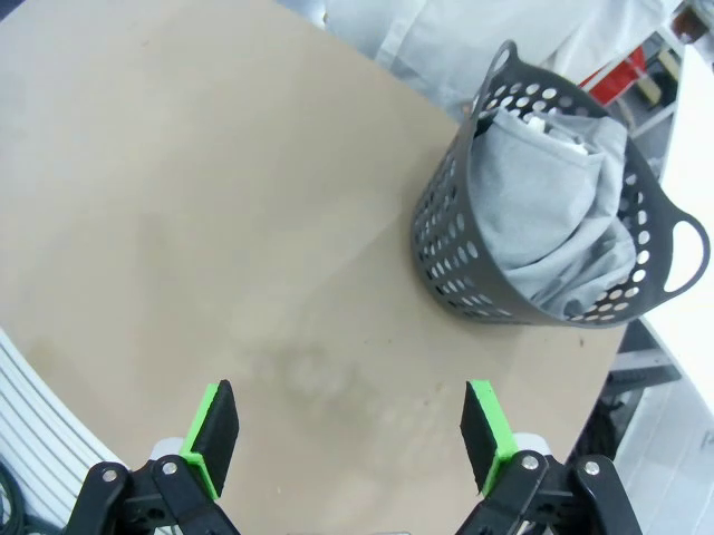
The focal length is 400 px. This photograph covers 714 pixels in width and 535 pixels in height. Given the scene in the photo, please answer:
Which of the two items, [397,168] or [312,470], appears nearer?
[312,470]

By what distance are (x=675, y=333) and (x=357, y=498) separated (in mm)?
627

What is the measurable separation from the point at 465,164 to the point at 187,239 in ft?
1.008

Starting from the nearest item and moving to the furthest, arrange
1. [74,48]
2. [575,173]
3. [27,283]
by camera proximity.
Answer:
[575,173]
[27,283]
[74,48]

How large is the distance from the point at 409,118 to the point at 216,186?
0.269 meters

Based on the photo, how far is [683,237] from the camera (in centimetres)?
61.7

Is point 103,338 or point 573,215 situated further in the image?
point 103,338

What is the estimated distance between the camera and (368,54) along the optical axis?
527mm

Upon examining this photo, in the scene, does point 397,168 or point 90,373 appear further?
point 397,168

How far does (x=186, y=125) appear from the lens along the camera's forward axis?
44.9 centimetres

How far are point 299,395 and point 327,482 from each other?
10.3 cm

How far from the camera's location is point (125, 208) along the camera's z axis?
413 millimetres

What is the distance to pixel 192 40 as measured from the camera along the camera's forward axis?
0.474m

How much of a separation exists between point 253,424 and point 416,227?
0.276 m

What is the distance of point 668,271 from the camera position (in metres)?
0.311

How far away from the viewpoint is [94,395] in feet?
1.199

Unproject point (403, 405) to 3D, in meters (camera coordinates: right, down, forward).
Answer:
(0.051, 0.141, 0.438)

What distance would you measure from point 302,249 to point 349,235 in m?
0.057

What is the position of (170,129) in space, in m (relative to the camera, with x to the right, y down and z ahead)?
(-0.234, -0.187, 0.443)

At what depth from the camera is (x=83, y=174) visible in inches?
16.08

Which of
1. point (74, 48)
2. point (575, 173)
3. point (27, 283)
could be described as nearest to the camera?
point (575, 173)

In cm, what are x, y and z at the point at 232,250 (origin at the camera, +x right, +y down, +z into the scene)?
(-13.8, -3.2, 43.2)

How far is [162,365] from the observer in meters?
0.391
